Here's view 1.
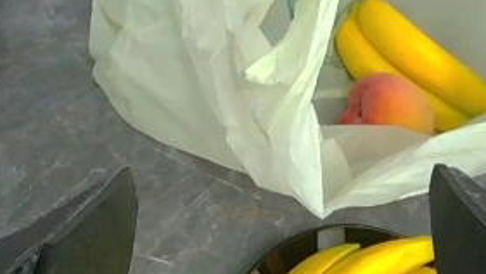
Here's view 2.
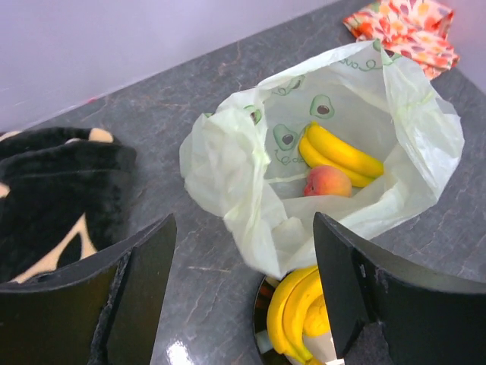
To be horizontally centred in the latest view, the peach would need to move left.
